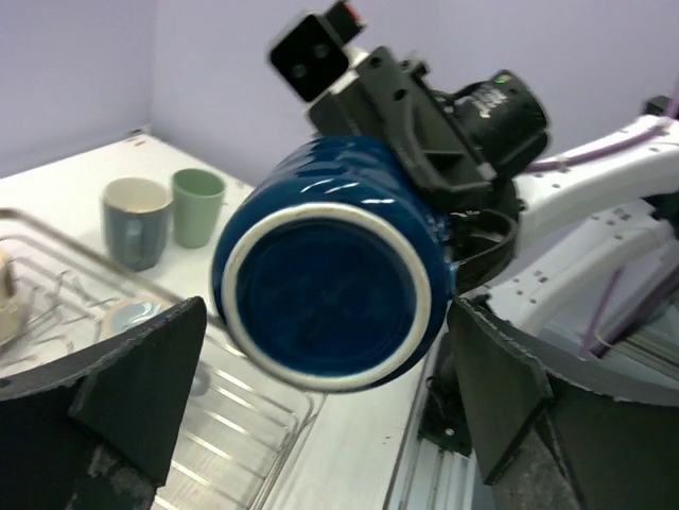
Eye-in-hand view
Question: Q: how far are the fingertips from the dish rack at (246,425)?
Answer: around 35.7cm

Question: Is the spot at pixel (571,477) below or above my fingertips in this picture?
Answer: below

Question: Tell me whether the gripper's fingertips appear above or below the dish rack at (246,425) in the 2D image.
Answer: above

